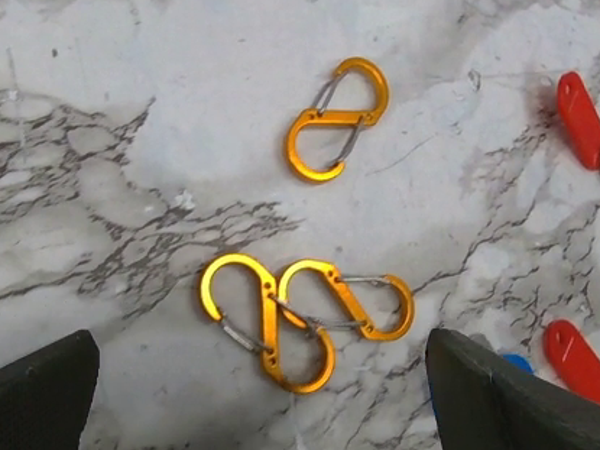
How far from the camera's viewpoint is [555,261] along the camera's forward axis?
0.766 ft

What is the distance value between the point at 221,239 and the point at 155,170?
0.028 meters

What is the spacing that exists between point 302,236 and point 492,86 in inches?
4.34

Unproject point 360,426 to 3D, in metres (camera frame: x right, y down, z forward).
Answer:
(0.020, 0.065, 0.180)

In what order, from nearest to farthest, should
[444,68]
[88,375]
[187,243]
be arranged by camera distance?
1. [88,375]
2. [187,243]
3. [444,68]

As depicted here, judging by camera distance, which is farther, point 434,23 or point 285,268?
point 434,23

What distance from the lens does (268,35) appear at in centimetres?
19.3

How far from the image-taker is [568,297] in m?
0.233

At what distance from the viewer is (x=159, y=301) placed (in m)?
0.160

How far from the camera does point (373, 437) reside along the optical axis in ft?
0.596

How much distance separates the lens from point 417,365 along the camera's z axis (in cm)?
19.4

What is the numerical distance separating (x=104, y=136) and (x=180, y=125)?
23mm

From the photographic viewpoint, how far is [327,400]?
0.177 m

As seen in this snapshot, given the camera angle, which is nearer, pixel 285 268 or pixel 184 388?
pixel 184 388

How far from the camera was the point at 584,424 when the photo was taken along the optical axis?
82 mm

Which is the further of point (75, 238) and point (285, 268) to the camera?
point (285, 268)

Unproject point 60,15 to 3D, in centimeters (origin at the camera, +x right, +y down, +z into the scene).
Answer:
(-6.8, -5.9, 16.4)

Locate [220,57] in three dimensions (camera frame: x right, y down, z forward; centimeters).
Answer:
(-2.5, -5.3, 18.4)

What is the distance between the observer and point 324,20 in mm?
205

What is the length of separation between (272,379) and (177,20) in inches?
4.50

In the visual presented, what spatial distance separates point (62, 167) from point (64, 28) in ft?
0.134

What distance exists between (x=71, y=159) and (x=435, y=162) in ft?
0.419

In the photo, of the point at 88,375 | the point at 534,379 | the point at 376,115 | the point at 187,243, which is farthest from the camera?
the point at 376,115
